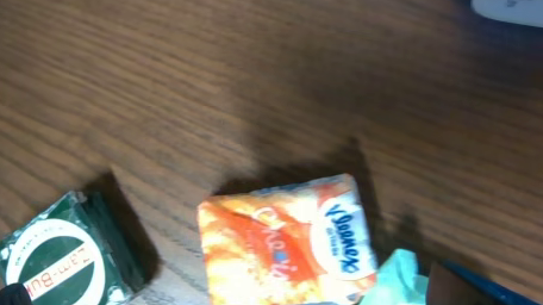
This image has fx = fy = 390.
### Quick question, how long is the orange packet @ [288, 255] in inches?
2.8 inches

### To pick up the orange packet @ [288, 255], how wide is it across in inches?
2.0 inches

### From the camera, how far is the teal packet @ [67, 256] in inches?
7.7 inches

